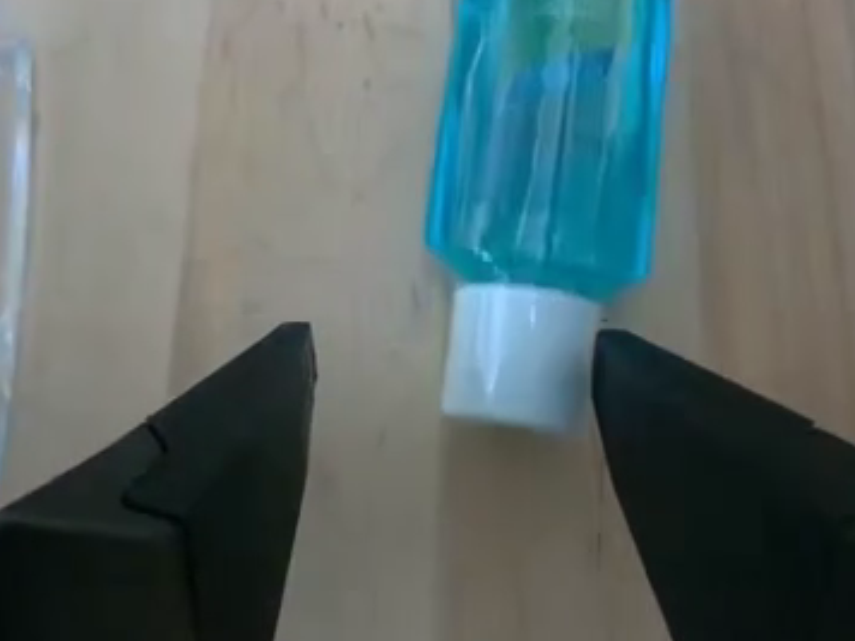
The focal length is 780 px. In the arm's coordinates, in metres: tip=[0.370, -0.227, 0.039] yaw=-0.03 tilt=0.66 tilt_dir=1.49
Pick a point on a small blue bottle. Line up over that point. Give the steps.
Small blue bottle: at (539, 224)
Spot straight below the gripper: (447, 369)
Offset right in the image ≈ 0.014 m
Offset up in the image ≈ 0.020 m
Image right, in the arm's axes = (cos(yaw), sin(yaw)) = (cos(-0.03), sin(-0.03)) = (1.000, -0.030)
Image up, in the arm's axes = (-sin(yaw), cos(yaw)) = (0.030, 1.000)
Move = offset right × image right + offset up × image up = 0.014 × (1.000, -0.030) + 0.020 × (0.030, 1.000) = (0.015, 0.020) m
Goal = tip + move = (0.370, -0.227) + (0.015, 0.020) = (0.385, -0.207) m
Length of the move = √(0.015² + 0.020²) = 0.025 m
Lined up already (within 0.02 m)? 0.025 ≥ 0.02, so no
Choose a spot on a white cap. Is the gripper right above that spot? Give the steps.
White cap: at (524, 327)
Spot straight below the gripper: (447, 369)
Offset right in the image ≈ 0.012 m
Offset up in the image ≈ 0.005 m
Image right, in the arm's axes = (cos(yaw), sin(yaw)) = (cos(-0.03), sin(-0.03)) = (1.000, -0.030)
Image up, in the arm's axes = (-sin(yaw), cos(yaw)) = (0.030, 1.000)
Move = offset right × image right + offset up × image up = 0.012 × (1.000, -0.030) + 0.005 × (0.030, 1.000) = (0.012, 0.005) m
Goal = tip + move = (0.370, -0.227) + (0.012, 0.005) = (0.382, -0.222) m
Length of the move = √(0.012² + 0.005²) = 0.013 m
Lined up (within 0.02 m)? 0.013 < 0.02, so yes
